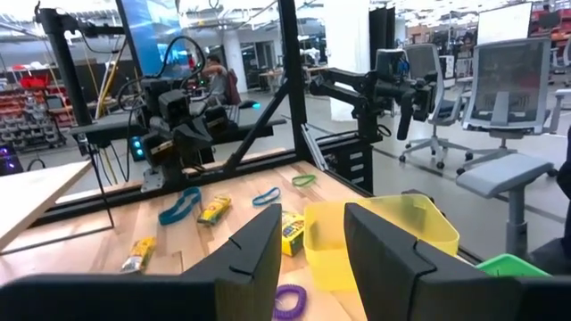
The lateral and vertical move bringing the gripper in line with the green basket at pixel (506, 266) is 22.2 cm right and 15.2 cm down.
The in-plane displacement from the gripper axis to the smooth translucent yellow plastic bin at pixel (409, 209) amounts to 17.9 cm right and 16.8 cm down.
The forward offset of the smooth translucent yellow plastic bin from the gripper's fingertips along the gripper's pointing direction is 30.5 cm.
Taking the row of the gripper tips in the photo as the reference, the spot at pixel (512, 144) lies above it.
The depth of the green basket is 30.4 cm.
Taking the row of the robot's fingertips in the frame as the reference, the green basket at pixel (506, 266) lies below it.
